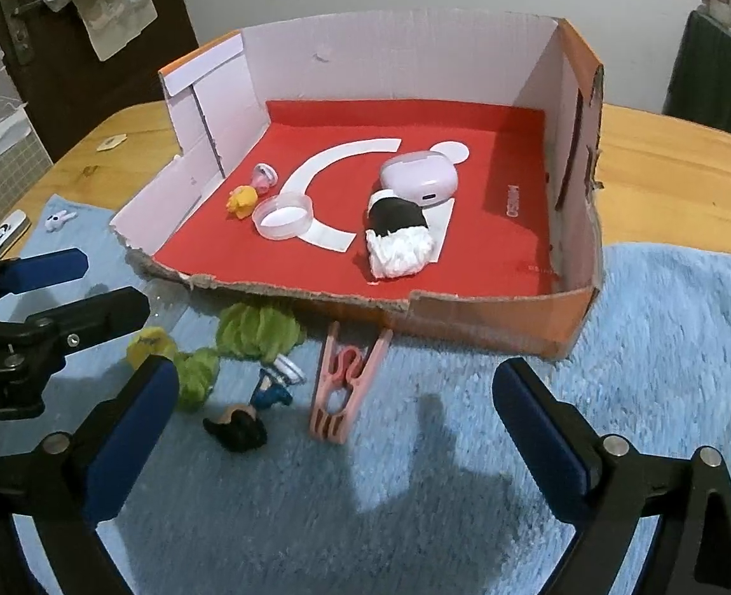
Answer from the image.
proximity winner the surface at (194, 39) vs the surface at (426, 359):
The surface at (426, 359).
estimated depth of the surface at (274, 261):
235 mm.
the surface at (411, 357) ↔ the surface at (274, 261) distance:
105 mm.
the surface at (411, 357) distance from lens:
187 mm.
range to the surface at (203, 381):
177 mm.
distance from camera to the surface at (170, 84):
226 mm.
the surface at (547, 86) distance from viewpoint:
244 mm.
